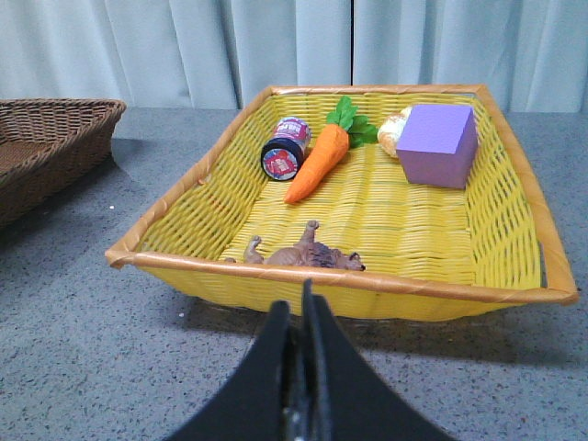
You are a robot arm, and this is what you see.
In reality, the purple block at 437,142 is 3 inches wide.
